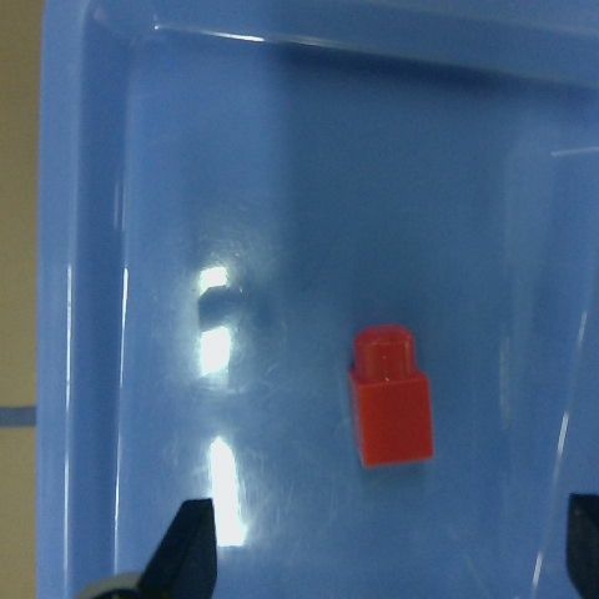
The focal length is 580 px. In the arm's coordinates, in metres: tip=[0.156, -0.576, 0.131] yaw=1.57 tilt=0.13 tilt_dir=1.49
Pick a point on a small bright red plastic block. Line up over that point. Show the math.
Small bright red plastic block: pixel (392, 413)
Going straight down, the gripper lands at: (334, 385)
Gap right in the image ≈ 0.022 m
Gap up in the image ≈ -0.004 m
Image right, in the arm's axes = (cos(yaw), sin(yaw)) = (cos(1.57), sin(1.57)) = (0.001, 1.000)
Image up, in the arm's axes = (-sin(yaw), cos(yaw)) = (-1.000, 0.001)
Move = gap right × image right + gap up × image up = 0.022 × (0.001, 1.000) + (-0.004) × (-1.000, 0.001) = (0.004, 0.022) m
Goal = tip + move = (0.156, -0.576) + (0.004, 0.022) = (0.160, -0.554) m
Distance to move = √(0.004² + 0.022²) = 0.022 m
Lined up before moving (within 0.02 m)? 0.022 ≥ 0.02, so no
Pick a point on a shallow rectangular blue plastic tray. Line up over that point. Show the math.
Shallow rectangular blue plastic tray: pixel (252, 186)
Going straight down, the gripper lands at: (334, 385)
Gap right in the image ≈ -0.036 m
Gap up in the image ≈ 0.098 m
Image right, in the arm's axes = (cos(yaw), sin(yaw)) = (cos(1.57), sin(1.57)) = (0.001, 1.000)
Image up, in the arm's axes = (-sin(yaw), cos(yaw)) = (-1.000, 0.001)
Move = gap right × image right + gap up × image up = -0.036 × (0.001, 1.000) + 0.098 × (-1.000, 0.001) = (-0.098, -0.036) m
Goal = tip + move = (0.156, -0.576) + (-0.098, -0.036) = (0.058, -0.612) m
Distance to move = √((-0.098)² + (-0.036)²) = 0.104 m
Lined up before moving (within 0.02 m)? 0.104 ≥ 0.02, so no
